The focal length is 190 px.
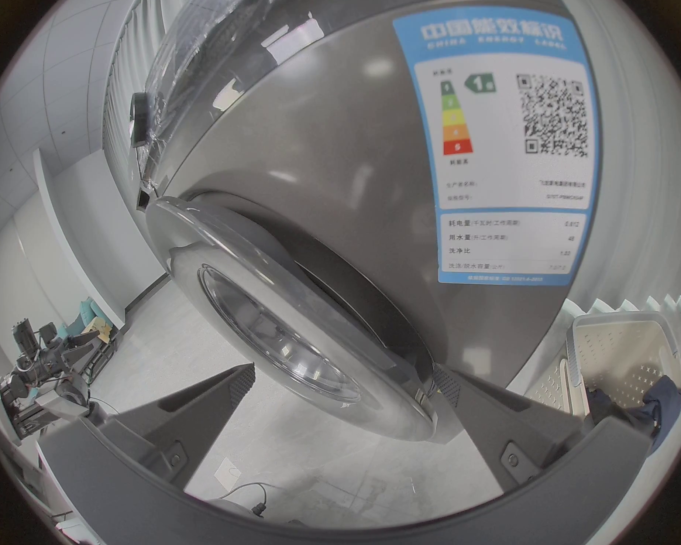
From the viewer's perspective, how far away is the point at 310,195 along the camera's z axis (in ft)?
0.302

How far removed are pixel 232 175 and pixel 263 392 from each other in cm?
85.4

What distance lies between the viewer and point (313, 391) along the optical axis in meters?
0.337

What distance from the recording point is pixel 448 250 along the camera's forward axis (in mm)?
78

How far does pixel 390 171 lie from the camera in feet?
0.224

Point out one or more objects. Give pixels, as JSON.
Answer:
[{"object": "white basket", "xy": [619, 349]}]

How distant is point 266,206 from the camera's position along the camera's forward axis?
0.364ft

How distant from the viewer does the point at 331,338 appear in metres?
0.085

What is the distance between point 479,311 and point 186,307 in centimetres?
216.9

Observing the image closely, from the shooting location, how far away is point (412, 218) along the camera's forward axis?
77mm

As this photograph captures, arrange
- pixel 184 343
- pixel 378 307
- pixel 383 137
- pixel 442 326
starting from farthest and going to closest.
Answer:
1. pixel 184 343
2. pixel 378 307
3. pixel 442 326
4. pixel 383 137

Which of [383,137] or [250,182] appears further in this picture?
[250,182]

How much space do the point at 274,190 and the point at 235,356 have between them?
3.548 feet

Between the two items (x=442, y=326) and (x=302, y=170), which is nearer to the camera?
(x=302, y=170)

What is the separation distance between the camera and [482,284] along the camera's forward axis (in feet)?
0.258

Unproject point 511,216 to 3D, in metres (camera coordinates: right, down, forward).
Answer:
(0.064, -0.021, 0.056)

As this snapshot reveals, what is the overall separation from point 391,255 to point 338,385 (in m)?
0.314

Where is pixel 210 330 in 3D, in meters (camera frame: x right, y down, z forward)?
(-0.904, 0.405, 1.157)
